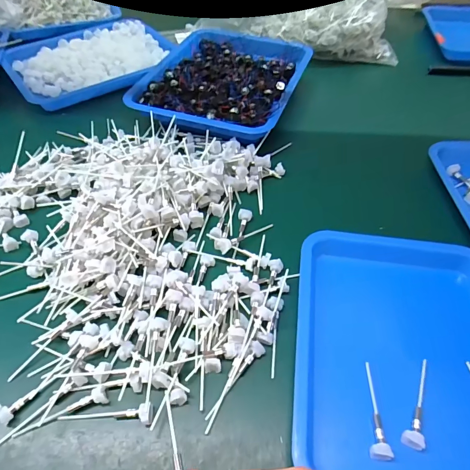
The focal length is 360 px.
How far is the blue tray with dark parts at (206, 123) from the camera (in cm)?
66.3
